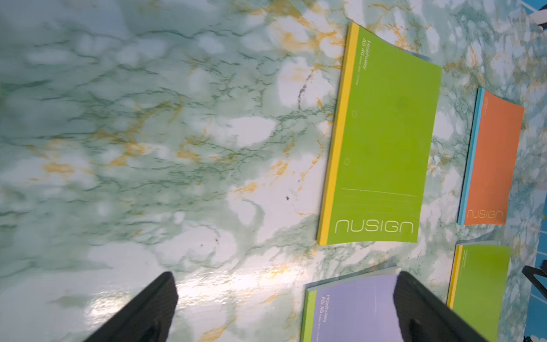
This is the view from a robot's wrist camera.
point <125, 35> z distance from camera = 14.3 cm
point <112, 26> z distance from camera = 13.9 cm
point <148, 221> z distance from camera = 16.6 cm
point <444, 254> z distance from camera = 37.2 cm
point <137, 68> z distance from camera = 14.8 cm
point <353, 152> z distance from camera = 24.0 cm
